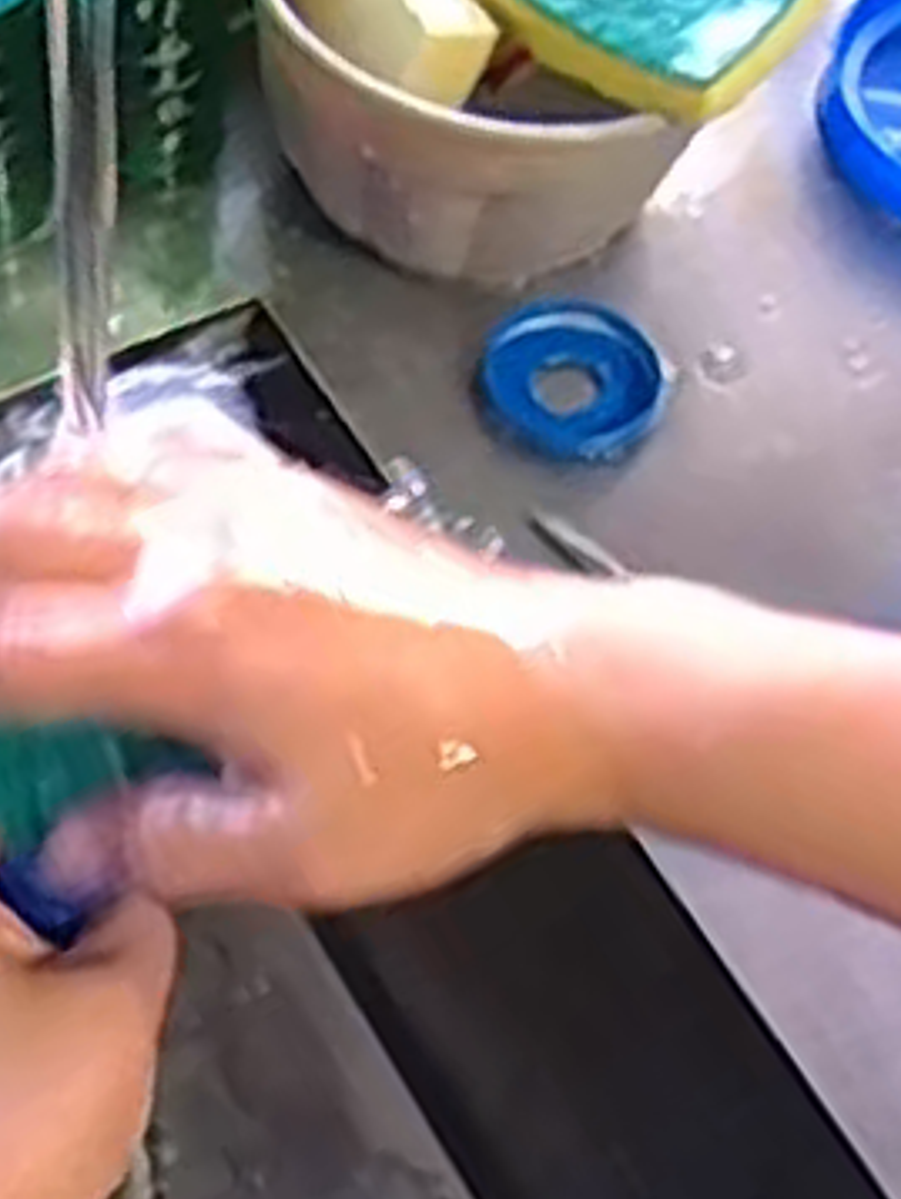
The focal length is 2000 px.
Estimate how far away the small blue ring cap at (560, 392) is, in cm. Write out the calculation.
Edges: (472, 382), (670, 382)
Actual size ≈ 6.4 cm
Size in the image = 670 - 472 = 198 px
Depth = focal length * actual size / size in the image = 2000 * 6.4 / 198 = 64.6 cm
